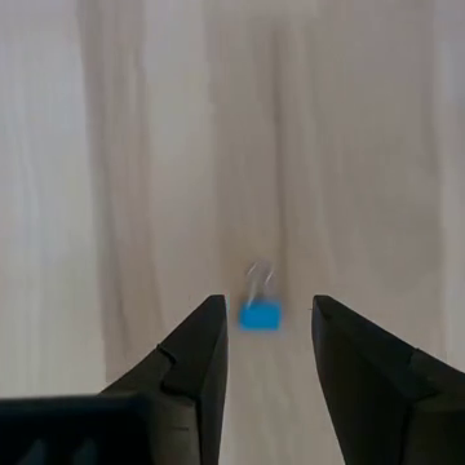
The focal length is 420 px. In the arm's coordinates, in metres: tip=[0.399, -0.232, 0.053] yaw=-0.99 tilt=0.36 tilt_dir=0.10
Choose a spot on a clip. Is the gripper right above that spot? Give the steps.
Clip: pixel (260, 314)
Spot straight below the gripper: (238, 283)
Gap right in the image ≈ 0.008 m
Gap up in the image ≈ -0.013 m
Image right, in the arm's axes = (cos(yaw), sin(yaw)) = (cos(-0.99), sin(-0.99)) = (0.549, -0.836)
Image up, in the arm's axes = (-sin(yaw), cos(yaw)) = (0.836, 0.549)
Move = gap right × image right + gap up × image up = 0.008 × (0.549, -0.836) + (-0.013) × (0.836, 0.549) = (-0.006, -0.014) m
New position = tip + move = (0.399, -0.232) + (-0.006, -0.014) = (0.393, -0.246) m
Length of the move = √((-0.006)² + (-0.014)²) = 0.015 m
Lined up (within 0.02 m)? 0.015 < 0.02, so yes
